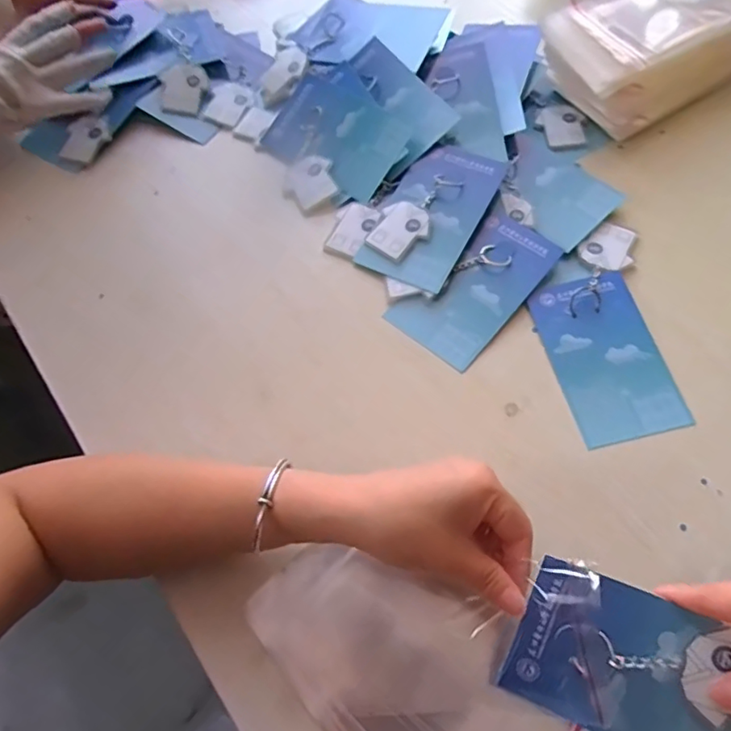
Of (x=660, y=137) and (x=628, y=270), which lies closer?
(x=628, y=270)

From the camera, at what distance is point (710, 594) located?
254 mm

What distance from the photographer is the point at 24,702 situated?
3.365 ft

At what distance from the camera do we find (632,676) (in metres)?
0.273

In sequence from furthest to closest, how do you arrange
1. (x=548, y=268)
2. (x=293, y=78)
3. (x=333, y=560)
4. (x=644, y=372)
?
(x=293, y=78) → (x=548, y=268) → (x=644, y=372) → (x=333, y=560)

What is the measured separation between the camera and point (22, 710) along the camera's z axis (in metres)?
1.024

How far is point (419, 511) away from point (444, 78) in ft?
1.393

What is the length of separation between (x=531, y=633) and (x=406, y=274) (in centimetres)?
28.3

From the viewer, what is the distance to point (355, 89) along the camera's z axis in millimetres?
537

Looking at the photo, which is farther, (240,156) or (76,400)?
(240,156)

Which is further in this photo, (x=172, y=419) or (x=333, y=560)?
(x=172, y=419)

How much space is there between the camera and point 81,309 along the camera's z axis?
0.477 meters

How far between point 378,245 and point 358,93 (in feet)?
0.538

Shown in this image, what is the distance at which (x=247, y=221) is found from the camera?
512 mm

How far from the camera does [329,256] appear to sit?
485mm

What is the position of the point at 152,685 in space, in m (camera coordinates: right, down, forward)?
(-0.425, 0.639, 1.105)

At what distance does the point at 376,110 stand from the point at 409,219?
121 mm

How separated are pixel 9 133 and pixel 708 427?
0.653 meters

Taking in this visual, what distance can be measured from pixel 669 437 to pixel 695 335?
92mm

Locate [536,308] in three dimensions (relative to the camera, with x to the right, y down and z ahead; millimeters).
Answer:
(134, -44, 438)

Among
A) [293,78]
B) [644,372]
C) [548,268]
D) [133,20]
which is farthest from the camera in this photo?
[133,20]

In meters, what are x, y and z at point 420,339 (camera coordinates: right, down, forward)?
(0.043, -0.020, 0.432)

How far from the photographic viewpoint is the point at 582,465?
37.8 centimetres
